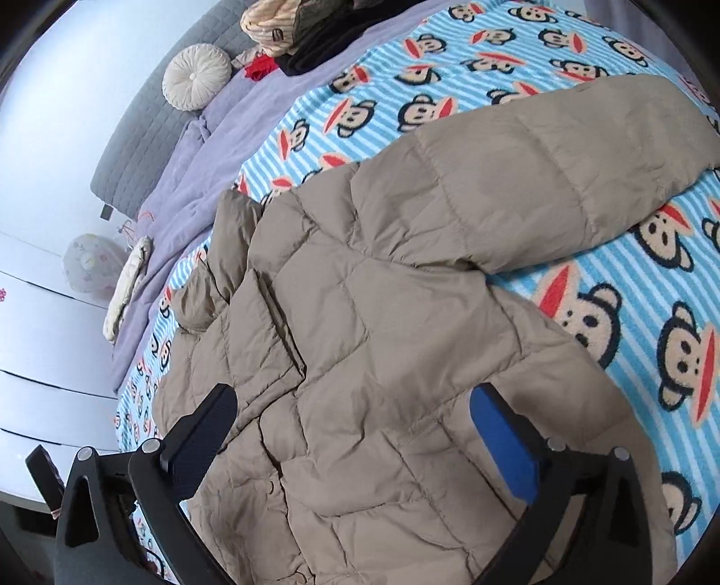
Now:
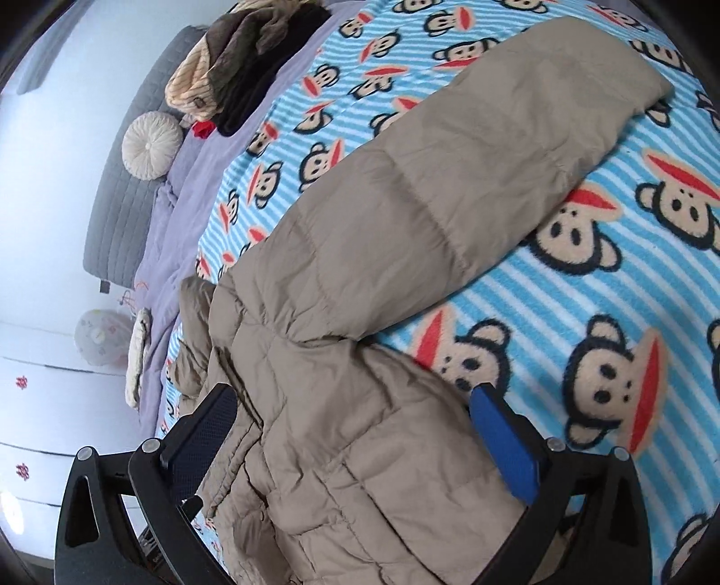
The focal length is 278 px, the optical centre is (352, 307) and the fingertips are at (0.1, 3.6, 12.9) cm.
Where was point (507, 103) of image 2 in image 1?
[622, 121]
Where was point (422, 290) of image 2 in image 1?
[565, 238]
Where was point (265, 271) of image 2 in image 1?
[369, 186]
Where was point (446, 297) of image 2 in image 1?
[573, 254]
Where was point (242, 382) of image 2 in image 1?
[285, 315]
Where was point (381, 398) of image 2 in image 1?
[514, 338]
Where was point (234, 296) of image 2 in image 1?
[301, 213]
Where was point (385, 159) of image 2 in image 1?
[519, 123]
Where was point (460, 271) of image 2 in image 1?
[591, 234]
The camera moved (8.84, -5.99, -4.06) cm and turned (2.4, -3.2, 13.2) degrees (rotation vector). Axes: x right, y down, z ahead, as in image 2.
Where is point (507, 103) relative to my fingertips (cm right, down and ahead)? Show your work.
Same point in image 1: (622, 121)
Lens distortion: too large to triangulate
Estimated depth ≈ 14.8 cm
Right of the camera ≈ 12.2 cm
Down from the camera ≈ -16.1 cm
Offset = (right, down, depth) − fingertips = (12.2, -16.1, 14.8) − (0.1, 3.6, 12.9) = (12.1, -19.7, 1.9) cm
Between the fingers? no
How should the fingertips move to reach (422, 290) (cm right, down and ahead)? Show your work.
Same point in image 1: (565, 238)
Lens distortion: too large to triangulate
Estimated depth ≈ 17.5 cm
Right of the camera = (x − centre x) × depth ÷ focal length = (422 − 352) × 17.5 ÷ 278 = 4.4 cm
Down from the camera = (y − centre y) × depth ÷ focal length = (290 − 307) × 17.5 ÷ 278 = -1.1 cm
Offset = (right, down, depth) − fingertips = (4.4, -1.1, 17.5) − (0.1, 3.6, 12.9) = (4.3, -4.7, 4.6) cm
Between the fingers? no
